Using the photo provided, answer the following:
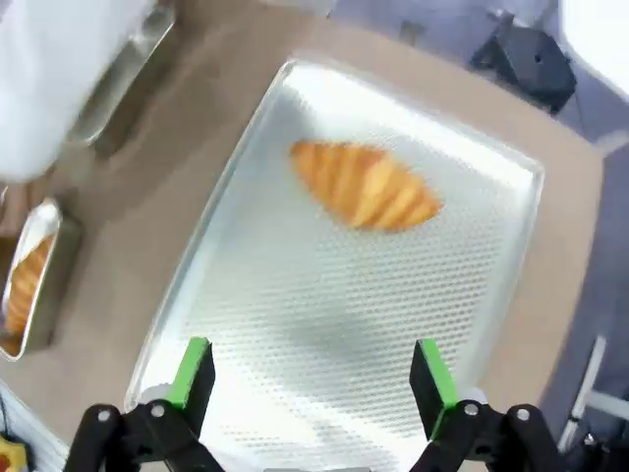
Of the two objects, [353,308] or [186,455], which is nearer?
[186,455]

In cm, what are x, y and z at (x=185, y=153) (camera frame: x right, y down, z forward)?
(-14.0, -9.6, 35.9)

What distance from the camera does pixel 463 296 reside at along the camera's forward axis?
323 millimetres

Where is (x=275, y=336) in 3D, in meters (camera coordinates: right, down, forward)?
(-0.037, 0.088, 0.327)

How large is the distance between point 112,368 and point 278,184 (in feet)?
0.885

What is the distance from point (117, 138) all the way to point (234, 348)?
0.262m

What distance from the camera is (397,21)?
4.524 feet

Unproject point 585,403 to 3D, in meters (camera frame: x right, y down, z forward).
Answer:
(1.108, 0.658, 1.046)

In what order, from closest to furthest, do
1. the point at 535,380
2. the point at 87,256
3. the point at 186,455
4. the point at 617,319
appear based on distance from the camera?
the point at 186,455 < the point at 535,380 < the point at 87,256 < the point at 617,319

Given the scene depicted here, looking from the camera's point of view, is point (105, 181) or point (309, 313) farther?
point (105, 181)

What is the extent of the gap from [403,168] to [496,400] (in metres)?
0.251

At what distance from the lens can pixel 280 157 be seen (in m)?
0.352

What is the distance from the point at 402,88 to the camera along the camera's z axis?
0.359 meters

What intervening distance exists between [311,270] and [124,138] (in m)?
0.262

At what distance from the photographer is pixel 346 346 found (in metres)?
0.322

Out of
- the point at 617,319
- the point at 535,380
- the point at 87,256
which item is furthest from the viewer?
the point at 617,319

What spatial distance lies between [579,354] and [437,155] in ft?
4.411

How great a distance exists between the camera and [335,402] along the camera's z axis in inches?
12.34

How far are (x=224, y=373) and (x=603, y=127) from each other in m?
1.894

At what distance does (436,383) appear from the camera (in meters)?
0.108

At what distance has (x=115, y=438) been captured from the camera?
7.8 centimetres

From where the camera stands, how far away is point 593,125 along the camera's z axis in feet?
4.122

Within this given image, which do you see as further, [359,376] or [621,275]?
[621,275]
